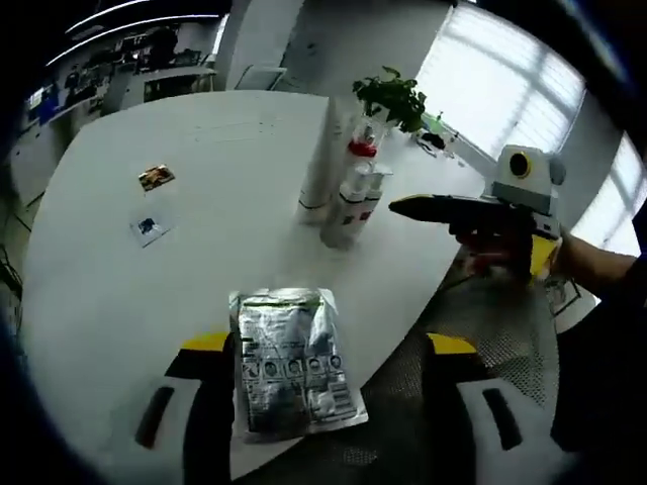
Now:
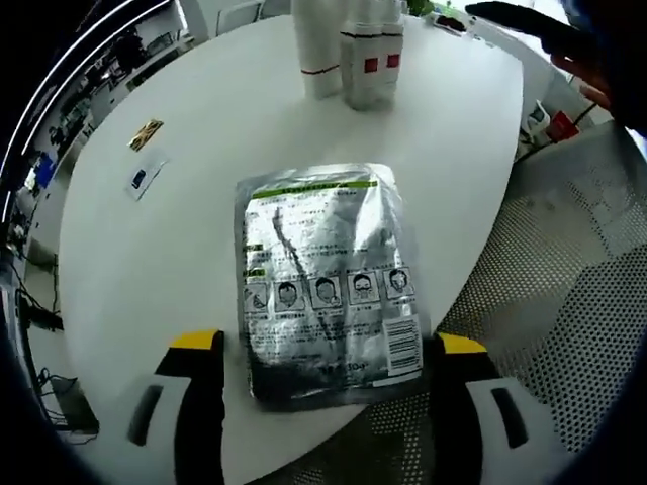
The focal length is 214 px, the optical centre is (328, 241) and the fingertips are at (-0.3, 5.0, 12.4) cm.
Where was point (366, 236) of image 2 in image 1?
[316, 337]
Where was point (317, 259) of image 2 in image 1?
[288, 349]
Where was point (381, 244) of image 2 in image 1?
[325, 341]
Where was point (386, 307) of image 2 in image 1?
[329, 376]
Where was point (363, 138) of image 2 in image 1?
[326, 265]
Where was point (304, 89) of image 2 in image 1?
[296, 207]
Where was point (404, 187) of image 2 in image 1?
[344, 305]
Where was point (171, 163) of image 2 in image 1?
[179, 229]
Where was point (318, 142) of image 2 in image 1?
[295, 261]
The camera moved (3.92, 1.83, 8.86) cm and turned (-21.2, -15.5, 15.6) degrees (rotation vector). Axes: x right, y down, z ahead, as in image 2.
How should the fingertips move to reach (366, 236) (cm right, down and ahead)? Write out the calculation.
In image 1: (316, 337)
Lens distortion: small
Corrected for the turn = (316, 337) rotated by (21.2, 15.5, -15.6) degrees = (388, 246)
Disparity in x = 388 − 366 = 22 px
Pixels from centre = 388 − 328 = 60 px
Depth = (focal length × move right − pixels from centre × move ahead) / disparity = (214 × 3.92 − 60 × 8.86) / 22 = (838.88 − 531.6) / 22 = 307.28 / 22 = 14.0 cm
Right of the camera = (x − centre x) × depth / focal length = (366 − 328) × 14.0 / 214 = 2.5 cm
Down from the camera = (y − centre y) × depth / focal length = (236 − 241) × 14.0 / 214 = -0.3 cm
From the fingertips = (right, down, depth) − fingertips = (2.5, -0.3, 14.0) − (-0.3, 5.0, 12.4) = (2.8, -5.3, 1.6) cm
If I closed now, would that point be between the fingertips? no
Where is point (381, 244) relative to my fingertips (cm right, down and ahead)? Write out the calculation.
In image 1: (325, 341)
Lens distortion: small
Corrected for the turn = (325, 341) rotated by (21.2, 15.5, -15.6) degrees = (397, 248)
Disparity in x = 397 − 381 = 16 px
Pixels from centre = 397 − 328 = 69 px
Depth = (focal length × move right − pixels from centre × move ahead) / disparity = (214 × 3.92 − 69 × 8.86) / 16 = (838.88 − 611.34) / 16 = 227.54 / 16 = 14.2 cm
Right of the camera = (x − centre x) × depth / focal length = (381 − 328) × 14.2 / 214 = 3.5 cm
Down from the camera = (y − centre y) × depth / focal length = (244 − 241) × 14.2 / 214 = 0.2 cm
From the fingertips = (right, down, depth) − fingertips = (3.5, 0.2, 14.2) − (-0.3, 5.0, 12.4) = (3.8, -4.8, 1.8) cm
If I closed now, would that point be between the fingertips? no
